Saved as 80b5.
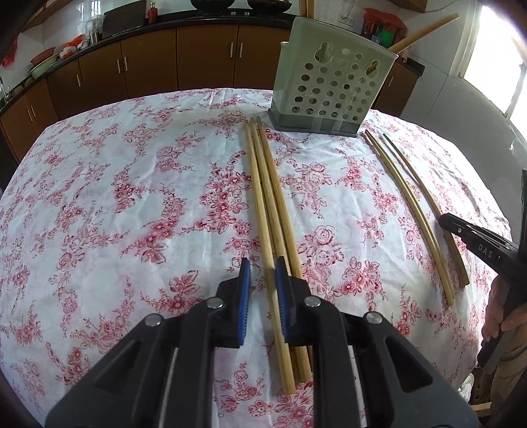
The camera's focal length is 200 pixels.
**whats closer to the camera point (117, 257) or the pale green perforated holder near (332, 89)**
point (117, 257)

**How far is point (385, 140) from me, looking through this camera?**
279 mm

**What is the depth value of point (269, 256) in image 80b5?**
138 mm

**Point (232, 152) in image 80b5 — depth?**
198 mm

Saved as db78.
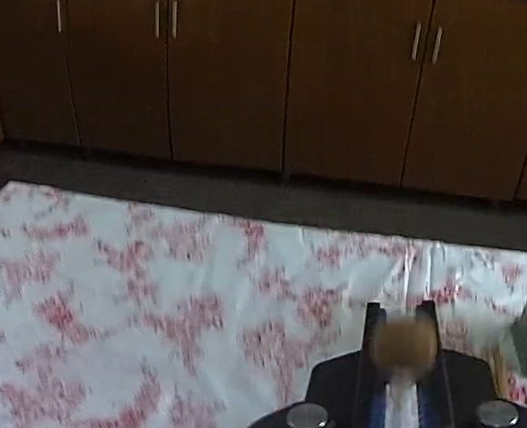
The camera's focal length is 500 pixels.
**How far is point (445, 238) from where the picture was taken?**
1429 mm

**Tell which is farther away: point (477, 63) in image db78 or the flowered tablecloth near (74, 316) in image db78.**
point (477, 63) in image db78

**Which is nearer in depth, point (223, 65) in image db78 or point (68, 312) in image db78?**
point (68, 312) in image db78

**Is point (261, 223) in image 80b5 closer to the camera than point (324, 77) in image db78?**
yes

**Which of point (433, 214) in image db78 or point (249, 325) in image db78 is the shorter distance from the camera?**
point (249, 325) in image db78

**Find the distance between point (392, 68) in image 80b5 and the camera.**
1041 mm

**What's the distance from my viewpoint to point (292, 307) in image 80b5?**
73 mm

